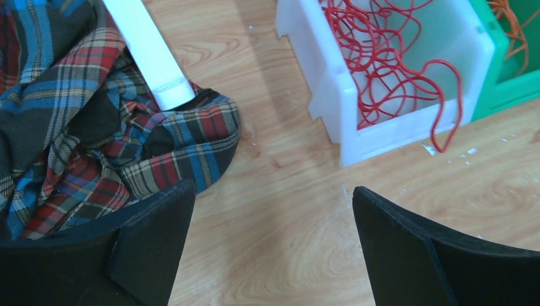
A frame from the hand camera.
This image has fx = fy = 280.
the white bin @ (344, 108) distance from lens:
18 centimeters
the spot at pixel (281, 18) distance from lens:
25 centimeters
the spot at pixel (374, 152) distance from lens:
21 centimeters
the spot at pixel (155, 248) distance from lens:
10 centimeters
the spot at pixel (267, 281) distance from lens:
21 centimeters
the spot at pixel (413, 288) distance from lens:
8 centimeters
